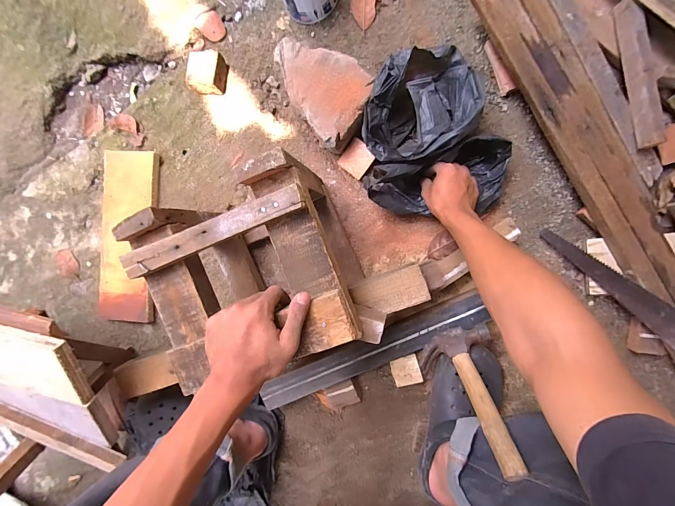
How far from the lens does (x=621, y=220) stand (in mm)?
501

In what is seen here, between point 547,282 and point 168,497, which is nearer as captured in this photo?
point 168,497

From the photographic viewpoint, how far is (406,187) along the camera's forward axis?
0.578 m

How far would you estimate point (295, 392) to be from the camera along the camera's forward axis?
0.604 metres

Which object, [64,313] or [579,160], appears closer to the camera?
[579,160]

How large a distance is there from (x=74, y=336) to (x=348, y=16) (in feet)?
2.936

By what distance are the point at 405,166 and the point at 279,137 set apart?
10.83 inches

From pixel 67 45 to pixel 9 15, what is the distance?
0.153 metres

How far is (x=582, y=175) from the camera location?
19.91 inches

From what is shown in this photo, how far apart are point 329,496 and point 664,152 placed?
86.6 cm

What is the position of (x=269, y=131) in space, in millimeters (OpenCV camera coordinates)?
(-139, -246, 635)

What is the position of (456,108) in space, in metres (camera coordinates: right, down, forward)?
(0.194, -0.236, 0.512)

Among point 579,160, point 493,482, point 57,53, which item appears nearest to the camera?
point 493,482

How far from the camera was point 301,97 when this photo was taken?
0.554 m

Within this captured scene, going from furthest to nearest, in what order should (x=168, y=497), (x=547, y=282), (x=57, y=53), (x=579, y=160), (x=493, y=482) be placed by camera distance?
(x=57, y=53) > (x=579, y=160) > (x=493, y=482) > (x=547, y=282) > (x=168, y=497)

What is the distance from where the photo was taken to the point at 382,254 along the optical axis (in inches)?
23.78

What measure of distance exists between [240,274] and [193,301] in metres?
0.189

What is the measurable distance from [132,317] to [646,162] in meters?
0.998

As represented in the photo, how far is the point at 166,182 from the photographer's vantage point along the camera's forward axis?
0.662 m

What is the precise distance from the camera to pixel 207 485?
1.534ft

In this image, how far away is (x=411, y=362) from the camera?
581 mm

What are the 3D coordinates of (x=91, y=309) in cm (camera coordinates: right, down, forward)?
(-54.5, 12.4, 69.3)

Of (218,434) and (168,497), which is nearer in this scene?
(168,497)
